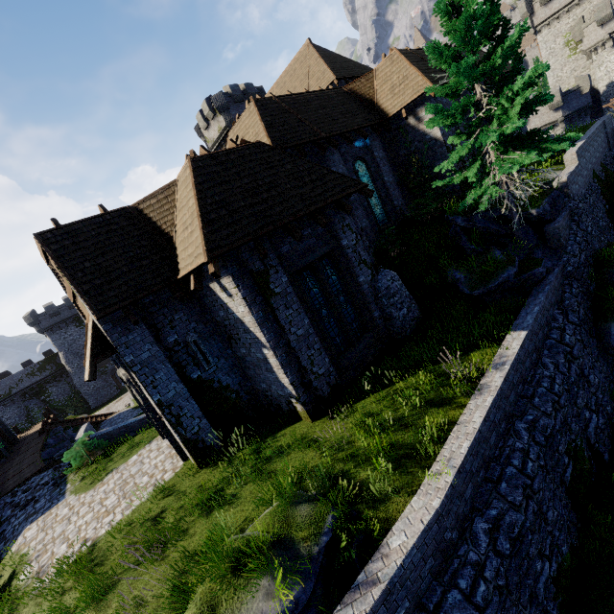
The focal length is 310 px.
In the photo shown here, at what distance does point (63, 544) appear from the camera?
400 inches

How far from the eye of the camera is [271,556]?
543cm

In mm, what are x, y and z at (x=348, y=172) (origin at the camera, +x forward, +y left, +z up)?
(16359, -2224, 7183)

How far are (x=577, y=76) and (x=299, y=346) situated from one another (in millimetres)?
51764

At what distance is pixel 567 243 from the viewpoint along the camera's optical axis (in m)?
12.5

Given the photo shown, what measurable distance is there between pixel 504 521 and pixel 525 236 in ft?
34.9

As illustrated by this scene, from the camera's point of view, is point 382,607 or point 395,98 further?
point 395,98

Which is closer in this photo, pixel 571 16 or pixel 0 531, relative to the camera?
pixel 0 531

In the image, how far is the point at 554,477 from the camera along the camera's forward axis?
7469 millimetres

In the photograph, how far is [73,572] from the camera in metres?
8.20

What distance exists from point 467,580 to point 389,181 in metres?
17.7

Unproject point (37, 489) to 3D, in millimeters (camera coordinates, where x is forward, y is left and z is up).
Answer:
(15781, 13833, -9395)

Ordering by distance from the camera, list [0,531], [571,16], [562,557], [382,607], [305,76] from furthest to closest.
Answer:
[571,16]
[305,76]
[0,531]
[562,557]
[382,607]

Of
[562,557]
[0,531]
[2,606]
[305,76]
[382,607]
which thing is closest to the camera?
[382,607]

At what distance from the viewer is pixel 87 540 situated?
9711mm

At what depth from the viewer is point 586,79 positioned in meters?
36.5

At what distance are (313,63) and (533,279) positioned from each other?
89.9 ft

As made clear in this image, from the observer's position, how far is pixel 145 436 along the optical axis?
15.1m

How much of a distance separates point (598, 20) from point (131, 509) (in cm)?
6065

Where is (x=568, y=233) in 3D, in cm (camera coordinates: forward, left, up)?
(1283, -1092, 307)

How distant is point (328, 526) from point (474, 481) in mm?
3235

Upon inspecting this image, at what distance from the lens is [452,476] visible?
6098 mm
